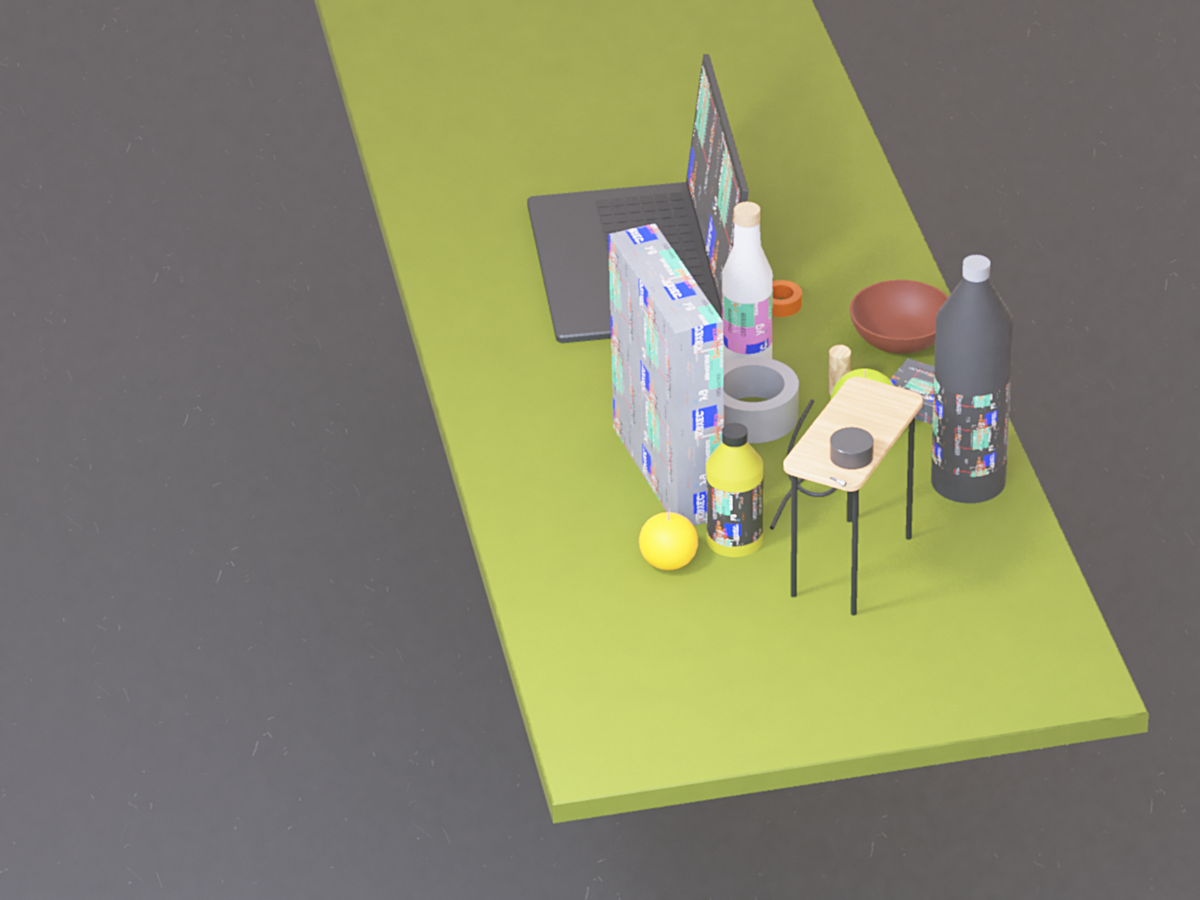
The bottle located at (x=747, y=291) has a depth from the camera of five hundred nine centimetres.
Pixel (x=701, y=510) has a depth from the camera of four hundred ninety-four centimetres.
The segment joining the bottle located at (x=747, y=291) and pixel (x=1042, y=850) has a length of ninety-eight centimetres.
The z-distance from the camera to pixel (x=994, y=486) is four hundred ninety-seven centimetres.
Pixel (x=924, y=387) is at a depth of five hundred eleven centimetres.
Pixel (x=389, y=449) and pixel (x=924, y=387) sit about one hundred forty-three centimetres from each other.
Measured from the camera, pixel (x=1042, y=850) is five hundred sixty-two centimetres away.
